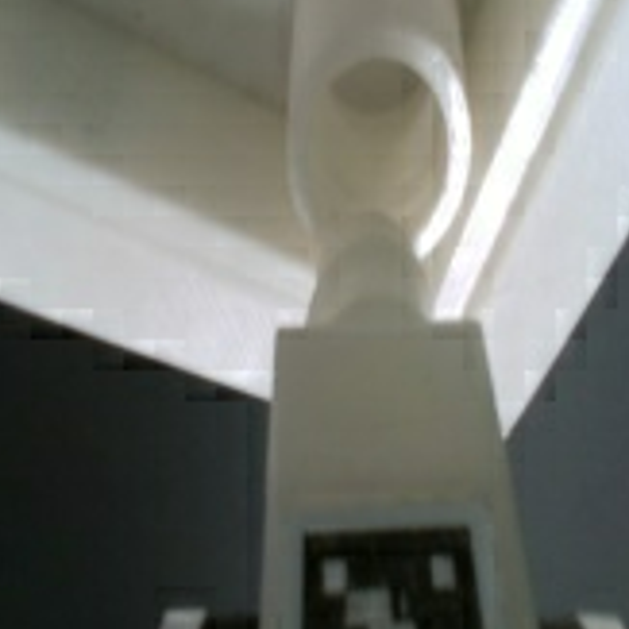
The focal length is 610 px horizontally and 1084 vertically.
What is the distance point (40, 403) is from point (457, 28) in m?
0.144

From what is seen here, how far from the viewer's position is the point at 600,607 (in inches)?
9.19

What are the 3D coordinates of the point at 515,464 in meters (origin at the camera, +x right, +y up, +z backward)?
(0.065, -0.027, -0.193)

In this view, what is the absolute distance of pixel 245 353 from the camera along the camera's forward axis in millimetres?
132

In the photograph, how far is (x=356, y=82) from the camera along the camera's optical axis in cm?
13.0

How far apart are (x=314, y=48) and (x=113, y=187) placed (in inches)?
1.59

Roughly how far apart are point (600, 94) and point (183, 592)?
0.622ft

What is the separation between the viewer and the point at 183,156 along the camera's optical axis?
0.120 metres

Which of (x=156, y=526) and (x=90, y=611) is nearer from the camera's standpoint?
(x=156, y=526)

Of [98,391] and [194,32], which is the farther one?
[98,391]

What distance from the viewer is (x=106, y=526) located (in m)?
0.220

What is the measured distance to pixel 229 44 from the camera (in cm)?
12.8

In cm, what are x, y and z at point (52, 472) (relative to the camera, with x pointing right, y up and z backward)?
(-8.7, -3.0, -20.7)

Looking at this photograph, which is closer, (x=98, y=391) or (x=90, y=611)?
(x=98, y=391)

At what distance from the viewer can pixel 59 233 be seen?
12.0 cm

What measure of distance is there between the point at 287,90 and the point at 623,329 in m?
0.102

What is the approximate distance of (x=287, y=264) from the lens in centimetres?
12.0
